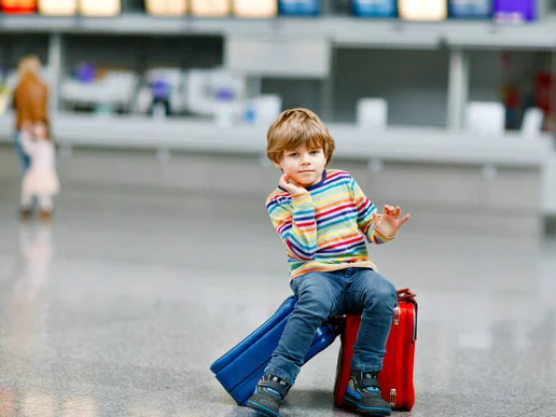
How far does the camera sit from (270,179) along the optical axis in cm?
1322

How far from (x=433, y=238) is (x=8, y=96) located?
25.2 feet

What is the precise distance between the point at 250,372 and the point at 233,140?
10.0 meters

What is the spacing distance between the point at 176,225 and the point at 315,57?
375 centimetres

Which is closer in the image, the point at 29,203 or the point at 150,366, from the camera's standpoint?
the point at 150,366

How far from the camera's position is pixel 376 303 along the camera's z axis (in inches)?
123

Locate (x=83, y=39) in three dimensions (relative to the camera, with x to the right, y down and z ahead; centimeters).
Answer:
(-309, -269, 1490)

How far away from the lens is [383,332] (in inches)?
123

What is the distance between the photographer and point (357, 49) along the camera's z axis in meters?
14.6

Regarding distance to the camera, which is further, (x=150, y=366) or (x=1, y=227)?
(x=1, y=227)

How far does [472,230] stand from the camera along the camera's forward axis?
12.0m

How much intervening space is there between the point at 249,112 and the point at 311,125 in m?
10.2

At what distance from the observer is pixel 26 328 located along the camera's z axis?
4480 millimetres

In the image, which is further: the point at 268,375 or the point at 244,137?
the point at 244,137

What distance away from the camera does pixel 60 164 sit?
14.1 metres

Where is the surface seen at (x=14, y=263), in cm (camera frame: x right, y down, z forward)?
(-191, 40, 680)

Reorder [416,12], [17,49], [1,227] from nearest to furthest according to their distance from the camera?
1. [1,227]
2. [416,12]
3. [17,49]

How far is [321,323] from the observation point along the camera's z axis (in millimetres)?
3193

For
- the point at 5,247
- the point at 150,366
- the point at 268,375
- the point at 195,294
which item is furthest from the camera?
the point at 5,247

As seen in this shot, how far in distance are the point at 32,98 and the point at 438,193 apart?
540 cm

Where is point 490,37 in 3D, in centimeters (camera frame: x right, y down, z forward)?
(287, -231, 1260)

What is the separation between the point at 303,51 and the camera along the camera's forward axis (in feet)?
43.2

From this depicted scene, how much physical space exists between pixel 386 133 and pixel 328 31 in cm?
173
